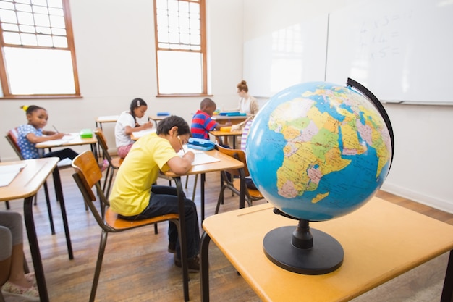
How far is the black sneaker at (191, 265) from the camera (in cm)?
172.2
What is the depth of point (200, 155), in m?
1.850
